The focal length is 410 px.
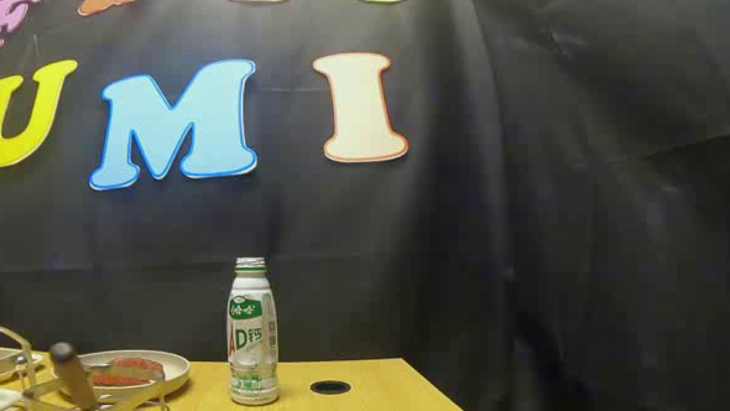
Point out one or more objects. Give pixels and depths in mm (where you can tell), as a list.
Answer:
- shallow beige dish (176,370)
- green label (253,332): 418 mm
- dark-handled spoon (73,375): 137 mm

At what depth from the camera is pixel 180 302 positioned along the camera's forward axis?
64.2 centimetres

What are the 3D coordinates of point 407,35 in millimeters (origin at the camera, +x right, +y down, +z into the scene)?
(116, -467, 884)

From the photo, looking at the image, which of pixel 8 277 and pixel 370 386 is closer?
pixel 370 386

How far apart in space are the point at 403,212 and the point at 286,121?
0.974 feet

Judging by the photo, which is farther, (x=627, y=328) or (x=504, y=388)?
(x=504, y=388)

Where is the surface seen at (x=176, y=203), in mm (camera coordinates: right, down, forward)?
(-341, -15, 688)

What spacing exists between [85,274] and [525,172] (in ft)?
2.88

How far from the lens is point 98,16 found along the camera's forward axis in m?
0.79

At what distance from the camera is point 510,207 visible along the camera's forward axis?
79.9 centimetres

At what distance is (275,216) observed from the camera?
71.1 centimetres

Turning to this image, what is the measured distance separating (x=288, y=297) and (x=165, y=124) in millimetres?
461

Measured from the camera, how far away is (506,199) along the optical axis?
80.8cm

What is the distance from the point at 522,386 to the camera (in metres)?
0.66

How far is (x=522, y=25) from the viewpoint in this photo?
777 mm

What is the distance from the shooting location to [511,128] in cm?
81.2

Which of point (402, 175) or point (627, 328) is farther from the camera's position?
point (402, 175)

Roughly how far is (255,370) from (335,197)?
0.41 m
